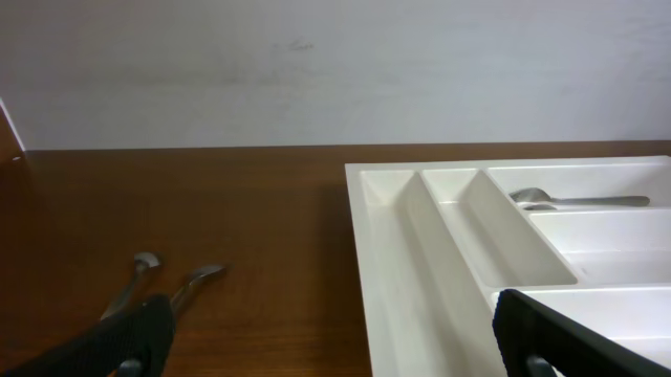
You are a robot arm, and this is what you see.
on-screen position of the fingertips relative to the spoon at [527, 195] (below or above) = below
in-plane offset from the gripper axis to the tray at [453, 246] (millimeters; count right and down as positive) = +107, +111
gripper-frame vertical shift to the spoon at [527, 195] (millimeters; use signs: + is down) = +128
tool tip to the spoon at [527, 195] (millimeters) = 426
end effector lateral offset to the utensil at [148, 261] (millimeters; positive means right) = -196
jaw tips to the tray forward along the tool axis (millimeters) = 184
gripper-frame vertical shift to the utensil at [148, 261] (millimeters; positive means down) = +150
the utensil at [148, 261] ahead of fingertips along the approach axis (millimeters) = 212
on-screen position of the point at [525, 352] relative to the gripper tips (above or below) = below
